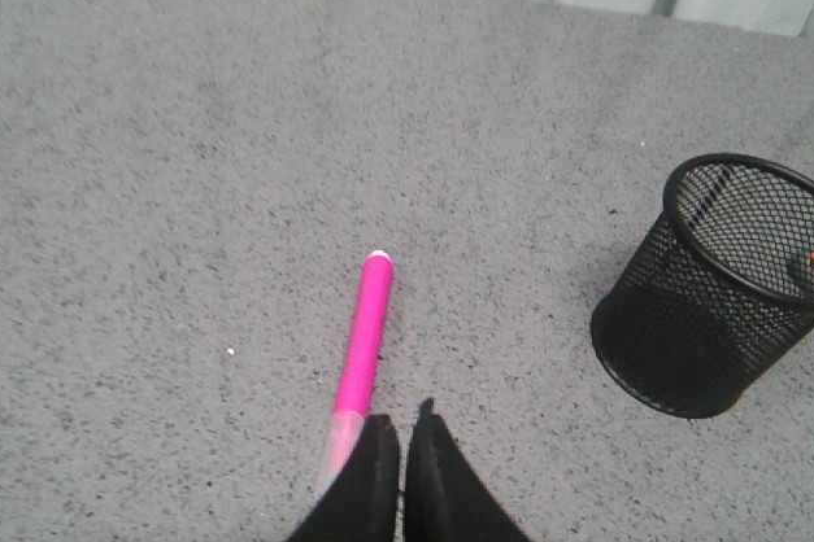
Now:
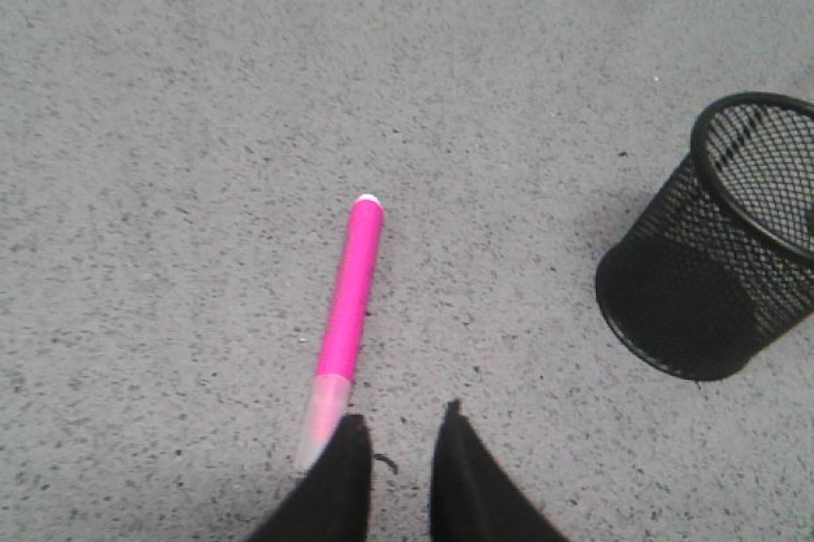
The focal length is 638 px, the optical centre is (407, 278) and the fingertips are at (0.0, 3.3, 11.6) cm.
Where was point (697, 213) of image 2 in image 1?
[680, 262]
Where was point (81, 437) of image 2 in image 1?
[121, 470]
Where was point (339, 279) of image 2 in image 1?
[354, 326]
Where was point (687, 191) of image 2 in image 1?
[668, 242]
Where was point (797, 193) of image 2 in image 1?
[769, 242]
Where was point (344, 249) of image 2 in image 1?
[358, 300]
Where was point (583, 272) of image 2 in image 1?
[579, 319]
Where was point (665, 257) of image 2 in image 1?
[652, 303]
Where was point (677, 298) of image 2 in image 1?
[665, 340]
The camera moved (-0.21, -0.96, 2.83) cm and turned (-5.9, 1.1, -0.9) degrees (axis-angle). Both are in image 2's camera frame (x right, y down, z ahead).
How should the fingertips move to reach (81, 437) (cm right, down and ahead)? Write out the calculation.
Same point in image 1: (121, 470)
Lens distortion: small
Corrected for the turn = (121, 470) rotated by (5.9, -1.1, 0.9) degrees = (111, 397)
Shift in y = 397 - 437 = -40 px
Pixels from centre = 397 - 278 = 119 px
Depth = (focal length × move down - pixels from centre × move ahead) / shift = (638 × (-0.96) - 119 × 2.83) / (-40) = (-612.48 - 336.77) / (-40) = -949.25 / (-40) = 23.7 cm
Right of the camera ≈ -12.0 cm
Down from the camera ≈ 5.8 cm
From the fingertips = (right, down, depth) - fingertips = (-12.0, 5.8, 23.7) - (0.0, 3.3, 11.6) = (-12.0, 2.5, 12.1) cm
Between the fingers? no
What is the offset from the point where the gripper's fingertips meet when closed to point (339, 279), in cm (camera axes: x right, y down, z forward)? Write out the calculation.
Same point in image 1: (354, 326)
Lens distortion: small
Corrected for the turn = (354, 326) rotated by (5.9, -1.1, 0.9) degrees = (342, 259)
Shift in y = 259 - 279 = -20 px
Pixels from centre = 259 - 278 = -19 px
Depth = (focal length × move down - pixels from centre × move ahead) / shift = (638 × (-0.96) - (-19) × 2.83) / (-20) = (-612.48 - (-53.77)) / (-20) = -558.71 / (-20) = 27.9 cm
Right of the camera = (x - centre x) × depth / focal length = (339 - 407) × 27.9 / 638 = -3.0 cm
Down from the camera = (y - centre y) × depth / focal length = (279 - 278) × 27.9 / 638 = 0.0 cm
From the fingertips = (right, down, depth) - fingertips = (-3.0, 0.0, 27.9) - (0.0, 3.3, 11.6) = (-3.0, -3.3, 16.3) cm
Between the fingers? no
